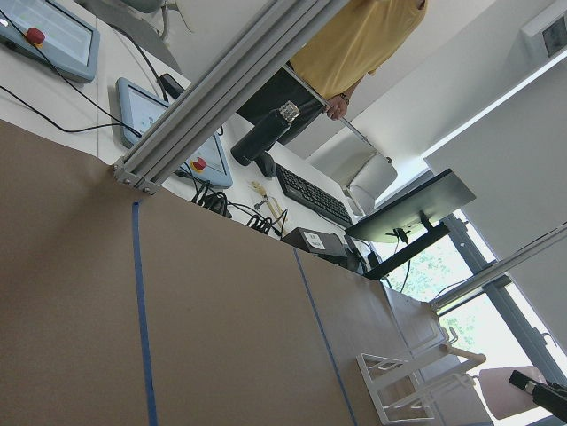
Quick one: depth of the point at 407,343?
43 inches.
Figure out whether the point at 384,141 or the point at 414,413 is nearer the camera.
The point at 414,413, I think.
Distance of the point at 132,305 from the lens?
I'd say 19 inches.
